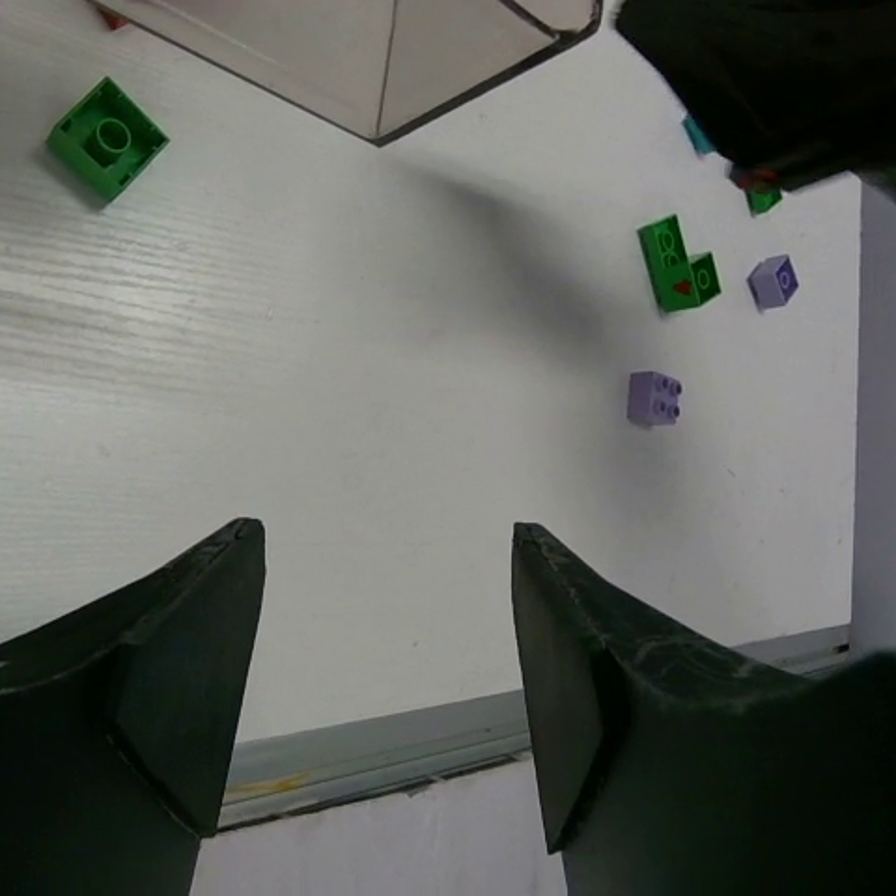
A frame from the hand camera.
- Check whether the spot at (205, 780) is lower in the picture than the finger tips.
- Yes.
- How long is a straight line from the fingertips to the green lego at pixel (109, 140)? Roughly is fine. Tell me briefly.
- The green lego at pixel (109, 140) is 234 mm away.
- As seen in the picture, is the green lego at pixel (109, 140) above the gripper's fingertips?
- Yes.
